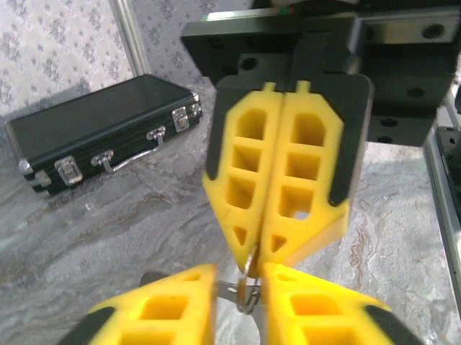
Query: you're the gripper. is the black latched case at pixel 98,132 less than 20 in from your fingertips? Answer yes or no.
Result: Yes
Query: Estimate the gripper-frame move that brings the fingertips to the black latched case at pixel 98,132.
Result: Left 8.3 in / down 2.2 in / forward 13.4 in
